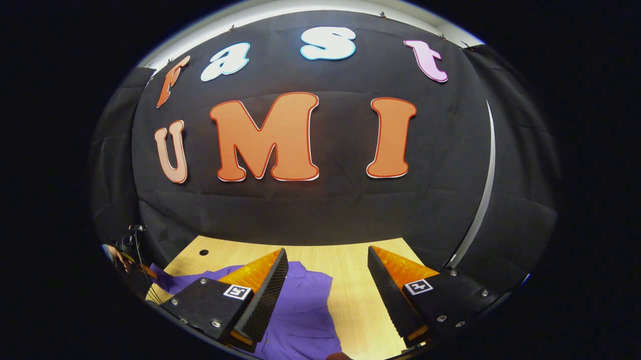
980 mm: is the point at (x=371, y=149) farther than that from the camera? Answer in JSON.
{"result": false}
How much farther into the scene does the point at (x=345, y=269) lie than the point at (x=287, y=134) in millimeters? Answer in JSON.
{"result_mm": 120}
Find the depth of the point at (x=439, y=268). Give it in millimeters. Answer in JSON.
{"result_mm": 670}
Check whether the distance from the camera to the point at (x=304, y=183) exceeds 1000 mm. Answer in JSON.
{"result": false}
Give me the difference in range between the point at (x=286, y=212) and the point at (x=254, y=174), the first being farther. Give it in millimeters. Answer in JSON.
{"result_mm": 94}
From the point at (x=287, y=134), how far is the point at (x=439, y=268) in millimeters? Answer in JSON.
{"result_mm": 1158}
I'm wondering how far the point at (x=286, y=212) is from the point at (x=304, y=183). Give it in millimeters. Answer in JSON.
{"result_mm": 153}
